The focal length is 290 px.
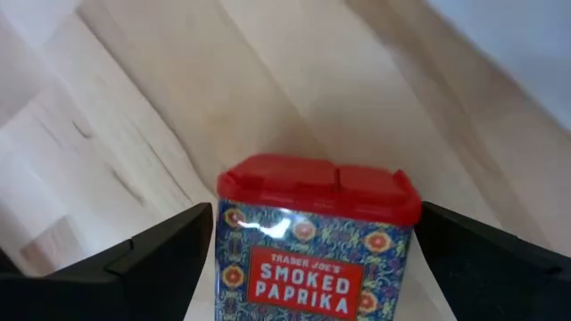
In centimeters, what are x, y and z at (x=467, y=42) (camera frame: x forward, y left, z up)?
(11.3, -7.1, 4.8)

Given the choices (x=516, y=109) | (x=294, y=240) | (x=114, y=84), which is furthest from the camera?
(x=114, y=84)

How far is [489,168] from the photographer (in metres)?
0.123

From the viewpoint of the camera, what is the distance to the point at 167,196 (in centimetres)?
14.7

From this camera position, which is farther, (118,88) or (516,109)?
(118,88)

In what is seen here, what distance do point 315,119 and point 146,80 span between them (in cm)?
8.2

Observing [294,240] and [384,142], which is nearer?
[294,240]

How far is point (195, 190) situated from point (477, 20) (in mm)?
142

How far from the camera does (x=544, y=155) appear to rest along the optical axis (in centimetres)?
11.9

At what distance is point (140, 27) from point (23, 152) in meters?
0.096

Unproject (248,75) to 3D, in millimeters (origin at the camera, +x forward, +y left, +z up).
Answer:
(130, 18, 40)

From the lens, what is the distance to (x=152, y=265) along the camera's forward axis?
0.068 metres

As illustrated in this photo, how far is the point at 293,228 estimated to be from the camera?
9.1 cm

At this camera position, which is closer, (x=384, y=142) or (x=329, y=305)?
(x=329, y=305)

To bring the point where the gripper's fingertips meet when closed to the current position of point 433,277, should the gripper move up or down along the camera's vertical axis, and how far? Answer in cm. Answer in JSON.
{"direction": "down", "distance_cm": 3.5}

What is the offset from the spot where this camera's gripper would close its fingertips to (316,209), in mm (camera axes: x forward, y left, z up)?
(-21, 1, 5)

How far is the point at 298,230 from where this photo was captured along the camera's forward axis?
91 millimetres

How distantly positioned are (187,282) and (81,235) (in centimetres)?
11.1

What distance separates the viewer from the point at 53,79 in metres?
0.144

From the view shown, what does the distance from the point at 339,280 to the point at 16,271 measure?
19.2 centimetres

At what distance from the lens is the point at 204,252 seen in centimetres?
9.9

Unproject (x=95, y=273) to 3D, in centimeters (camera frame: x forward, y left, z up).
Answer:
(5.8, 3.9, -2.2)

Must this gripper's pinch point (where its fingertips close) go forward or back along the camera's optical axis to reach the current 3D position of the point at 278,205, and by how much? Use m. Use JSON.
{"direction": "back", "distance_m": 0.019}

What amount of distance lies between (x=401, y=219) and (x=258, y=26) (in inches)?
3.86

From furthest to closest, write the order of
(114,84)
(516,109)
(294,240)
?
(114,84), (516,109), (294,240)

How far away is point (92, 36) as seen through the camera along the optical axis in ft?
0.449

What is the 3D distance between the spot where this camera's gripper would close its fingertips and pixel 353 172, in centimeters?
2.3
